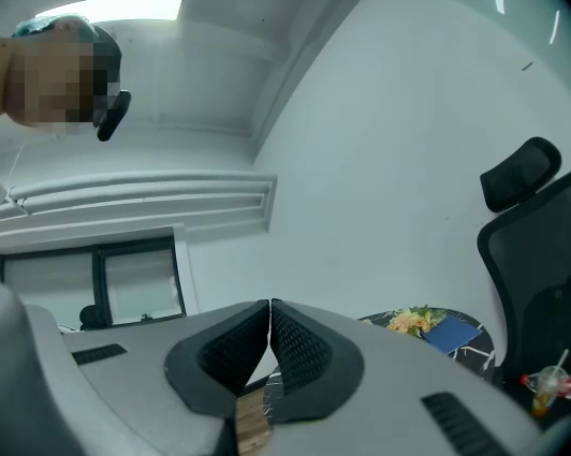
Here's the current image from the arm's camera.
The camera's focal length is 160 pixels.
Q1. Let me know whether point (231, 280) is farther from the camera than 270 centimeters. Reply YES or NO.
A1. NO

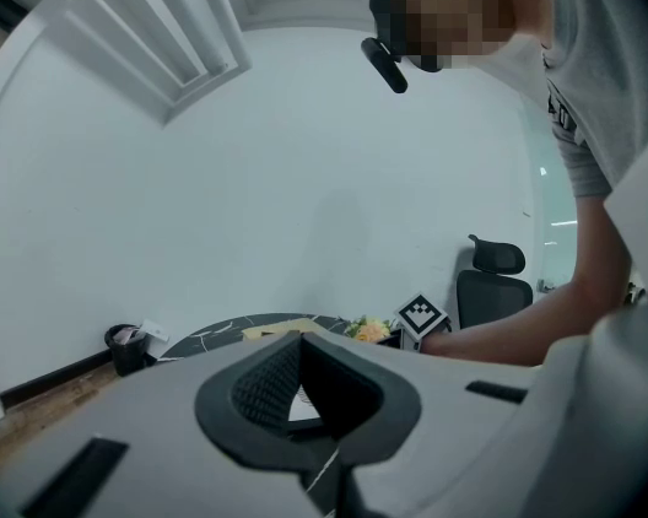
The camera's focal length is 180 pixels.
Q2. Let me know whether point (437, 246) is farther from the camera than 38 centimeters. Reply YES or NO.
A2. YES

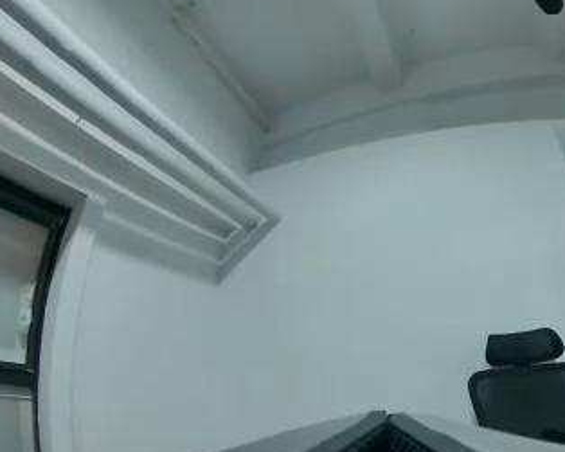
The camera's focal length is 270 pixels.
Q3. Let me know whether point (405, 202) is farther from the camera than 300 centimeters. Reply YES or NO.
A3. NO

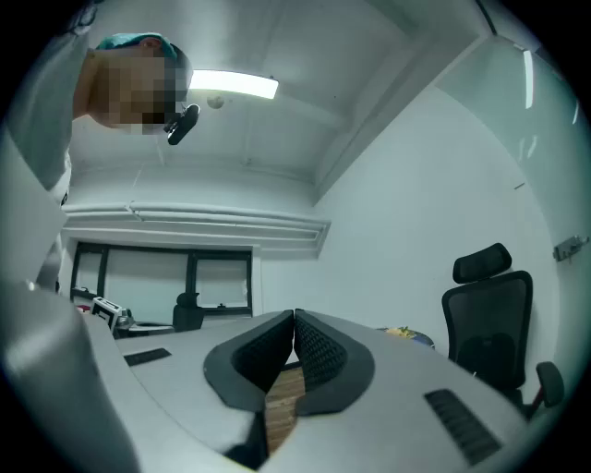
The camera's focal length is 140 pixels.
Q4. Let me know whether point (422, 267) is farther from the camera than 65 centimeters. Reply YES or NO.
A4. YES

